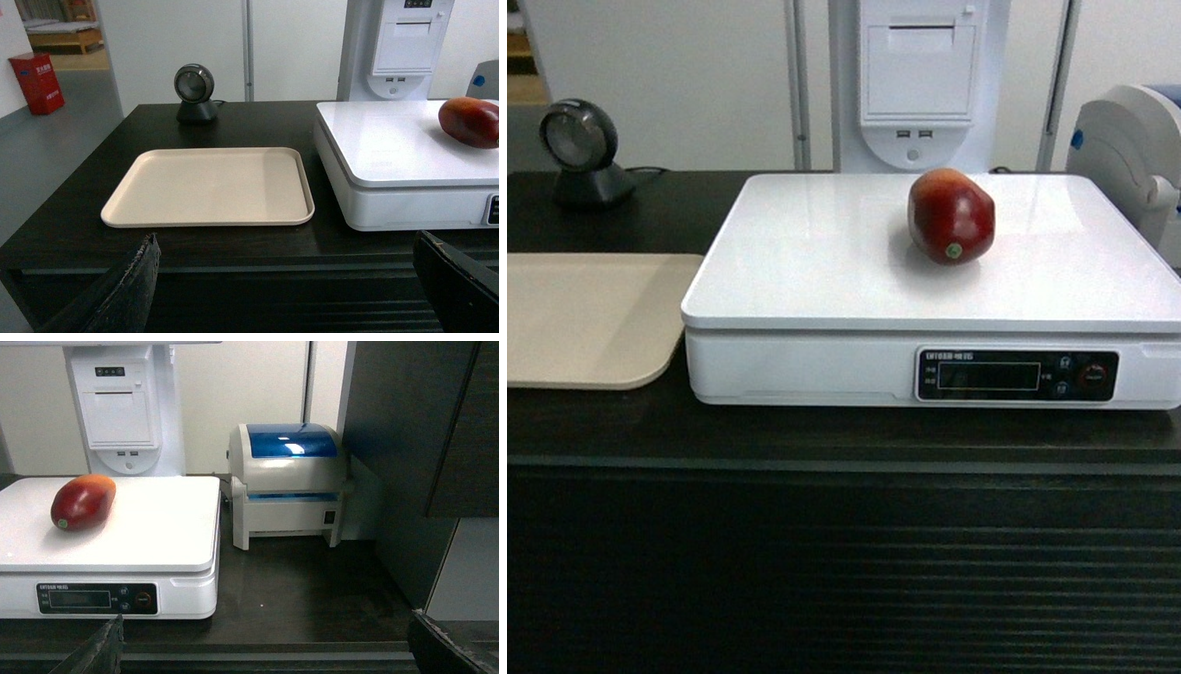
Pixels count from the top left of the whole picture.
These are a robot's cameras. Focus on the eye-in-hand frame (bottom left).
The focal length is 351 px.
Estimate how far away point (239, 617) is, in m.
0.423
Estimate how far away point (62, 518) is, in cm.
38.6
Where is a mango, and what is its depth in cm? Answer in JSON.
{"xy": [82, 501], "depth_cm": 39.8}
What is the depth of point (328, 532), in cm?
56.4
